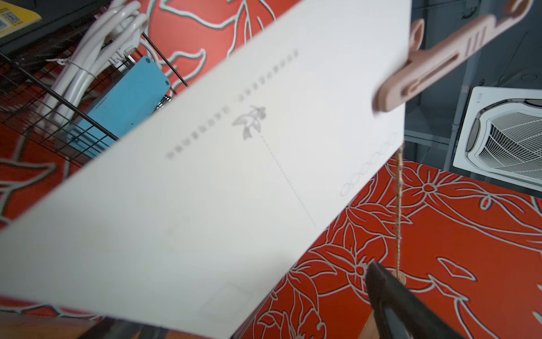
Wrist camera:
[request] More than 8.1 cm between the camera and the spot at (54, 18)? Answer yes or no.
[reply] Yes.
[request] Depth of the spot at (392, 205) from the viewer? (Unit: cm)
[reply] Depth: 73.6 cm.
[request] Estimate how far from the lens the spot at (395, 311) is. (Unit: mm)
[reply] The spot at (395, 311) sits about 74 mm away.
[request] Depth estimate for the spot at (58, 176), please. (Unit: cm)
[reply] About 30.5 cm from the camera.
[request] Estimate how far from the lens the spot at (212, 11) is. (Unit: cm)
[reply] I'd say 34.5 cm.
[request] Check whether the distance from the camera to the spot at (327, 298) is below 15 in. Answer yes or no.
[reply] No.
